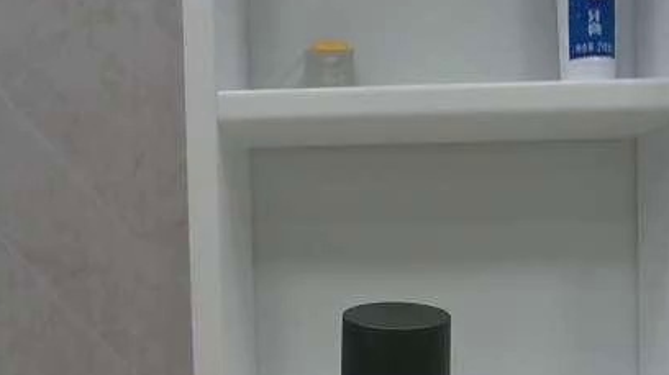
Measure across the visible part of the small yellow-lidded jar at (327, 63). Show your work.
Physical span ≈ 3.1 cm
Edge pixels: (304, 65), (353, 62)
Span in pixels = √((353 - 304)² + (65 - 62)²) = 49 px
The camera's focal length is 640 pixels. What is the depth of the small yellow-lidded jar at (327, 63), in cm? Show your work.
Distance from the camera = focal length · physical span / span in pixels = 640 · 3.1 / 49 = 40.5 cm
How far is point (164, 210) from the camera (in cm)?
46.1
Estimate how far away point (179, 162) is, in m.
0.457
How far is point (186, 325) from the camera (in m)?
0.463
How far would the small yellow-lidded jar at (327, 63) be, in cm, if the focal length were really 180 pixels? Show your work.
Distance from the camera = focal length · physical span / span in pixels = 180 · 3.1 / 49 = 11.4 cm
